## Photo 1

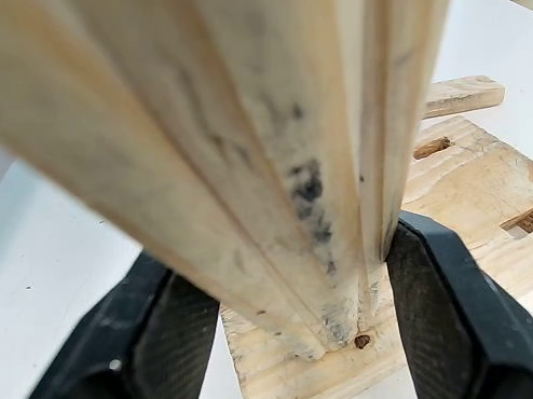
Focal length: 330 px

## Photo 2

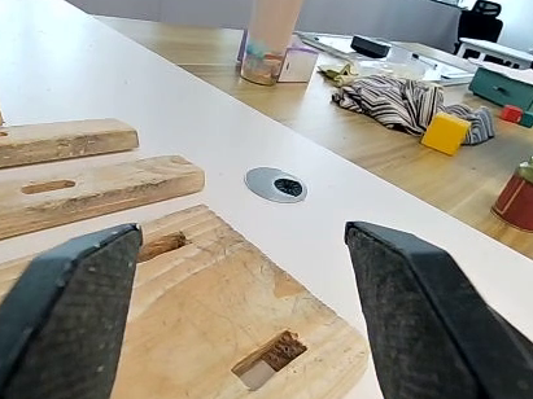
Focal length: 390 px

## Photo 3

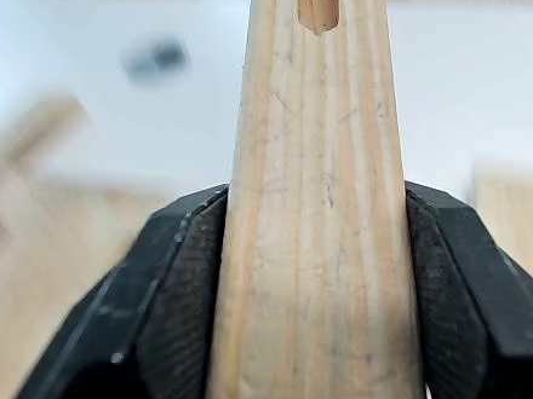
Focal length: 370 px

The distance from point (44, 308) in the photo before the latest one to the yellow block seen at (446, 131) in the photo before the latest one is 58.6 centimetres.
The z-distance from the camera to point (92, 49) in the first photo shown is 3.6 centimetres.
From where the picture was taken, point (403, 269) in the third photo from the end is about 7.4 centimetres away.
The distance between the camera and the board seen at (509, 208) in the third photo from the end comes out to 18.6 centimetres.
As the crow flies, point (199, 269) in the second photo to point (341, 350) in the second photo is 7.8 centimetres.
